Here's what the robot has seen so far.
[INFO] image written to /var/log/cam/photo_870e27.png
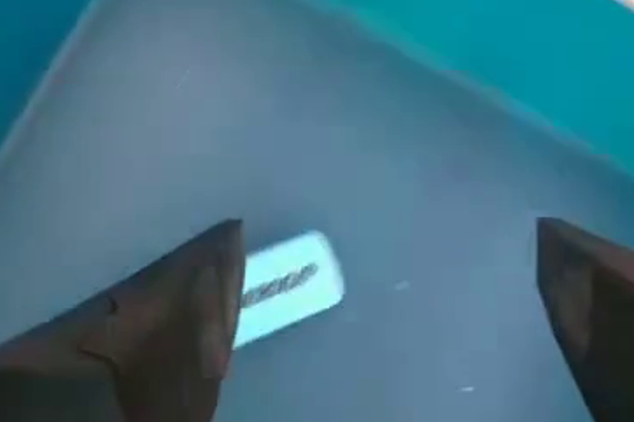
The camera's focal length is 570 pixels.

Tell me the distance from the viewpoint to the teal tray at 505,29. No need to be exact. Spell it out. One hundred seventy-four millimetres
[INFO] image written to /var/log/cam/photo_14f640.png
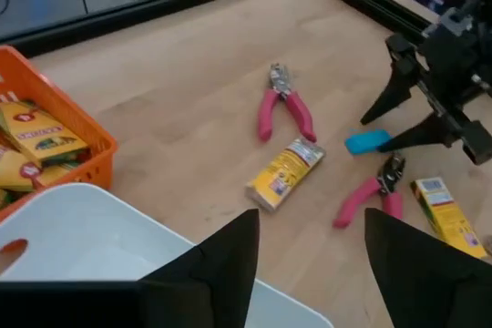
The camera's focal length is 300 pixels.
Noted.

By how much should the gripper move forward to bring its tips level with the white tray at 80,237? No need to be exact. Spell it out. Ninety-one millimetres
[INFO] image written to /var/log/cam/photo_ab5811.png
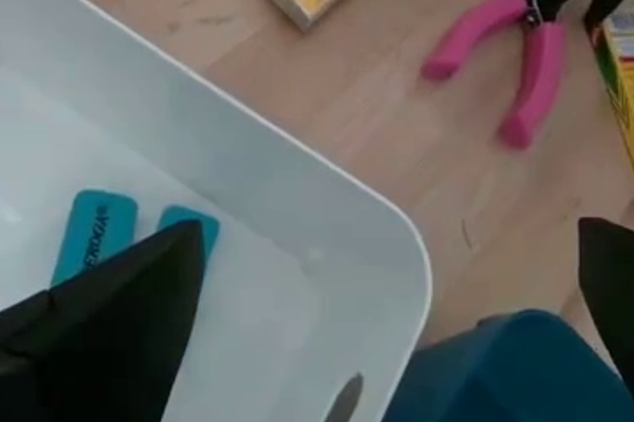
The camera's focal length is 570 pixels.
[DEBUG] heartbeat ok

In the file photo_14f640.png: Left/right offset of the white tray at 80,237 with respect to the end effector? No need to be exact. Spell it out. One hundred sixty-three millimetres left
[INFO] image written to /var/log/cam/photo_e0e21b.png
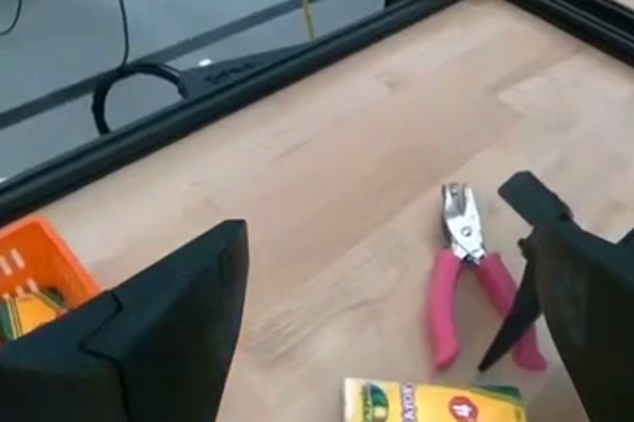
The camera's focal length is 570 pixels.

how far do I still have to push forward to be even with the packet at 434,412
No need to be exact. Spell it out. One hundred twenty-eight millimetres
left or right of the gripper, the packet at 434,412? Right
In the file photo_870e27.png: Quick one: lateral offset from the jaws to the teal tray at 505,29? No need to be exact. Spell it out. Forty-two millimetres right
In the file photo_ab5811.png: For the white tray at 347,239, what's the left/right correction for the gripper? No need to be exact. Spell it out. Six millimetres left
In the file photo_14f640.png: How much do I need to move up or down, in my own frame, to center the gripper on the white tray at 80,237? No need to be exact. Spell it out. Sixty-nine millimetres down
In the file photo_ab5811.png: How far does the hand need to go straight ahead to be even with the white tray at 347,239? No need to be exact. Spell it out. Sixty-eight millimetres
